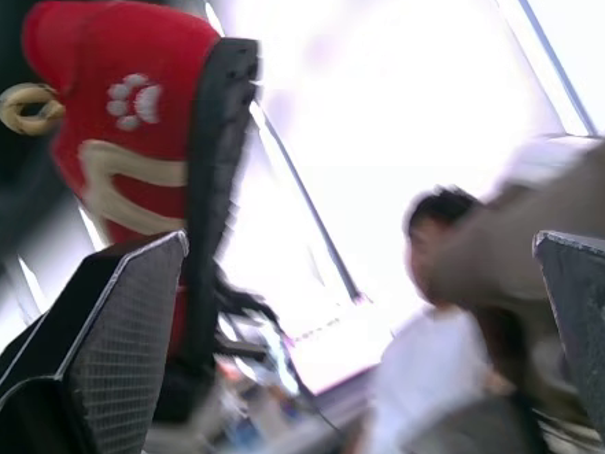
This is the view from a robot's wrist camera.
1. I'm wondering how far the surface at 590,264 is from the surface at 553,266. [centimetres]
About 1.7 cm
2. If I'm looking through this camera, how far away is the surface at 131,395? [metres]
About 0.078 m
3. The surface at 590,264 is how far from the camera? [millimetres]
About 85 mm
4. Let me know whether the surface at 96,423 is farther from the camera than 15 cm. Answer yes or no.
No
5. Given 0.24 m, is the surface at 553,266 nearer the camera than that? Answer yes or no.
Yes
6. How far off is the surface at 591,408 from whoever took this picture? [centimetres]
About 8.3 cm
